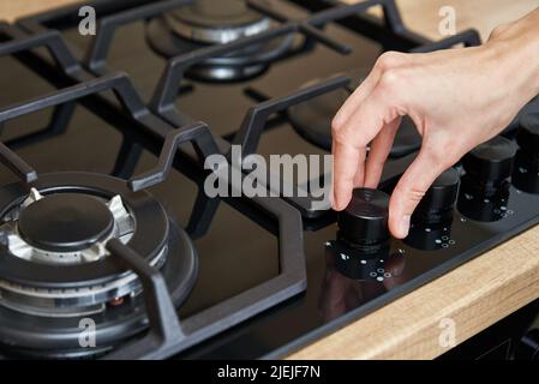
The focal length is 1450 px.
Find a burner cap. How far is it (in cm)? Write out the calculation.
Pixel: (327, 109)
Opposite edges: (288, 109), (420, 141)
Size in the image = sqrt((420 - 288)**2 + (141 - 109)**2) = 136 px
Actual size ~ 10.1 cm
Distance from the camera = focal length * actual size / size in the image = 1450 * 10.1 / 136 = 107.7 cm
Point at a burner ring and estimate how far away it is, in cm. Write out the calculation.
Pixel: (217, 64)
Opposite edges: (148, 43), (300, 43)
Size in the image = 300 - 148 = 152 px
Actual size ~ 12.4 cm
Distance from the camera = focal length * actual size / size in the image = 1450 * 12.4 / 152 = 118.3 cm
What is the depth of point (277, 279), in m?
0.897
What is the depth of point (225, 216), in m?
0.981
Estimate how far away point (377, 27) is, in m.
1.227
